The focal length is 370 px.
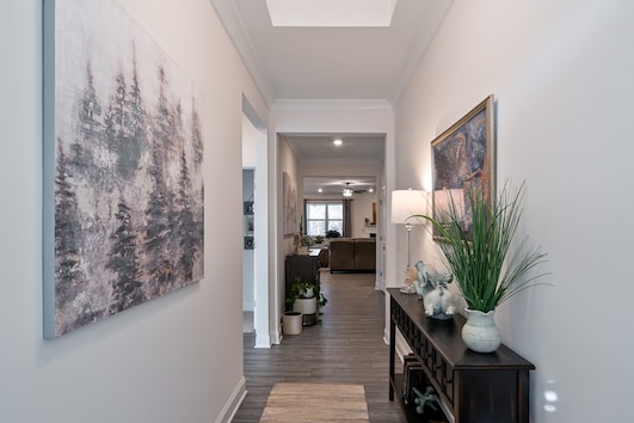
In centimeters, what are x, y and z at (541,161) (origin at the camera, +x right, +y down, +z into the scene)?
(77, -17, 125)

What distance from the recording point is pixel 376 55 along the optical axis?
122 inches

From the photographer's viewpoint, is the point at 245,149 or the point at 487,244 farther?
the point at 245,149

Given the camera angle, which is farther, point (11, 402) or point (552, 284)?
point (552, 284)

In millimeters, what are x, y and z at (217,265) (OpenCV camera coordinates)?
(-608, 338, 2300)

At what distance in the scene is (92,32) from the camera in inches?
42.0

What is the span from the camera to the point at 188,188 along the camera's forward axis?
174cm

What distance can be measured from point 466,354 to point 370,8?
2.33m

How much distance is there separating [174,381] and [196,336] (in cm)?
30

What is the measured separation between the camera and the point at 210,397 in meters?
2.14

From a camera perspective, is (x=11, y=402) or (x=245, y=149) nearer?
(x=11, y=402)

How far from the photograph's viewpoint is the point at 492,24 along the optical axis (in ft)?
5.39

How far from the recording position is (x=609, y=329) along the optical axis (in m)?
0.93

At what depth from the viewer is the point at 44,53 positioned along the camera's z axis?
921 mm

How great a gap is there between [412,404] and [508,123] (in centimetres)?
188

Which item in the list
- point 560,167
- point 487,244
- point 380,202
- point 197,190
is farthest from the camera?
point 380,202

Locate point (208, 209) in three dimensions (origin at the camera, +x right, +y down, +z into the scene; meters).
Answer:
(-0.61, -0.01, 2.12)

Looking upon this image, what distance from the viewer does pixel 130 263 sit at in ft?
4.07

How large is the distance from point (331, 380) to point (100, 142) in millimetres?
2736

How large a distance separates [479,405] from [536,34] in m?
1.32

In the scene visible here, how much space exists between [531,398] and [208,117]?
79.0 inches

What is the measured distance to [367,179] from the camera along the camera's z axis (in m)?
9.62

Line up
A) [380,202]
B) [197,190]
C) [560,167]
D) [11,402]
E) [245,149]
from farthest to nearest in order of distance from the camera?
[380,202] → [245,149] → [197,190] → [560,167] → [11,402]
